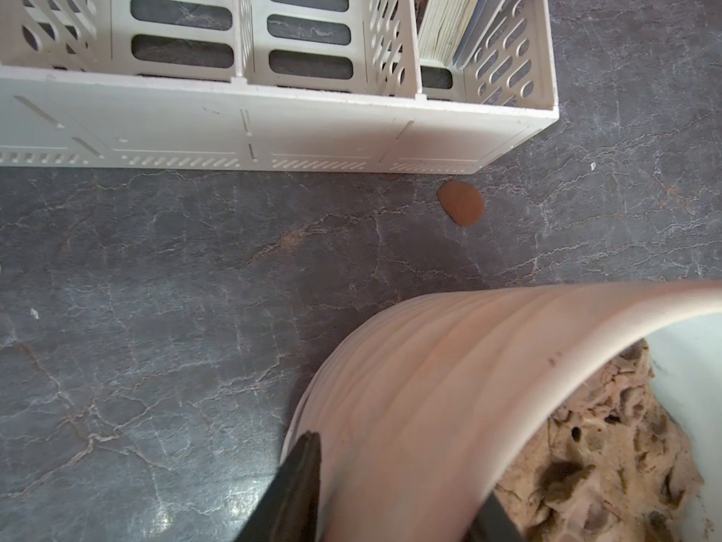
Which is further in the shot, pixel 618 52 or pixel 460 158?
pixel 618 52

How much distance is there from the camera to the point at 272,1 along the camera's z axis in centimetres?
22.5

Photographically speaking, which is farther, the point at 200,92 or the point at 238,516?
the point at 238,516

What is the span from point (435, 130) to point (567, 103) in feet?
0.631

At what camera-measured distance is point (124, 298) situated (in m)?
0.202

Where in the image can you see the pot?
(431, 391)

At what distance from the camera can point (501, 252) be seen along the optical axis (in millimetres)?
260

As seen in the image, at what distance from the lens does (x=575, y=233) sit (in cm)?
27.7

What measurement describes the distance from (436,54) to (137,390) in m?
0.290

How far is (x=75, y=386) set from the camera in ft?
0.640

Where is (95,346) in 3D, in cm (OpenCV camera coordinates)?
(-15.0, 4.0, 19.8)

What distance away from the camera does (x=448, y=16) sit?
0.207 m

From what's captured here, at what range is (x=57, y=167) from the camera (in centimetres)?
19.5

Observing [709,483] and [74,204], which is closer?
[709,483]

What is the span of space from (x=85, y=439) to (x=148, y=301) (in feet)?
0.251

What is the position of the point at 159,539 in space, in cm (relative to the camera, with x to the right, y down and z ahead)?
(-11.4, 14.3, 20.0)

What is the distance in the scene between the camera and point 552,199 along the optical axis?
0.897 ft

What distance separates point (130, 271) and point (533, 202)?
0.963 feet
